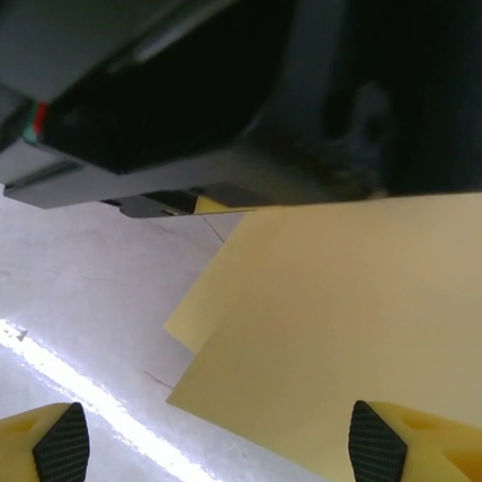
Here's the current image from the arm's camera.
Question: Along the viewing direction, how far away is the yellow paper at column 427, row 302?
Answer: 13.8cm

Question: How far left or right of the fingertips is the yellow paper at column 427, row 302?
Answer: 6.6cm to the right

